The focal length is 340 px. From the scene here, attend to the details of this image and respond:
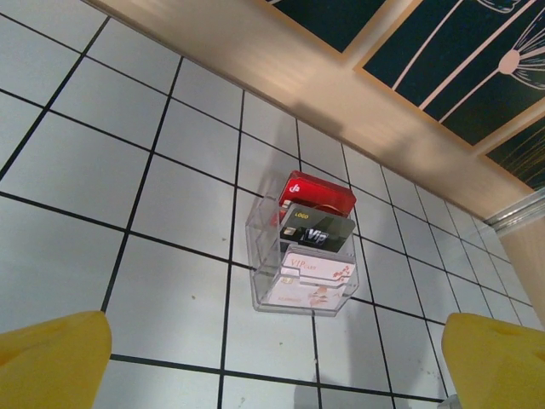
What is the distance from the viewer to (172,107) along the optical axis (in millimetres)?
406

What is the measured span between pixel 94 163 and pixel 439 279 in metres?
0.52

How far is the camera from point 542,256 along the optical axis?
75.6cm

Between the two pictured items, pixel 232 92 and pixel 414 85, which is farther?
pixel 414 85

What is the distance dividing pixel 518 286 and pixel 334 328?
0.57 metres

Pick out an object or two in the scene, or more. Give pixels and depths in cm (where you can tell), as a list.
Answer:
- black card (317,233): 35.2 cm
- clear stand (266,283)
- white card (315,271): 32.7 cm
- red card (317,194): 34.8 cm

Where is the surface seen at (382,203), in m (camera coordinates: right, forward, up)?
(0.189, 0.569, 0.005)

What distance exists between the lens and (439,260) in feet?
1.89

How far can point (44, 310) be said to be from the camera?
0.739 ft

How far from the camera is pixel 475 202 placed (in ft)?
2.61

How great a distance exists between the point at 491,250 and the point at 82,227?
790mm

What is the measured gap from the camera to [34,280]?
0.23 metres

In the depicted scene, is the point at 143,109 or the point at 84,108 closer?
the point at 84,108

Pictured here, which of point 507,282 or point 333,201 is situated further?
point 507,282

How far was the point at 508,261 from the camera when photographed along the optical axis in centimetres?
75.7

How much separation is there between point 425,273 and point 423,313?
81 mm

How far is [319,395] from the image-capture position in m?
0.31

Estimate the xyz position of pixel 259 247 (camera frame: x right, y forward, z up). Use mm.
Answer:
(-11, 334, -41)
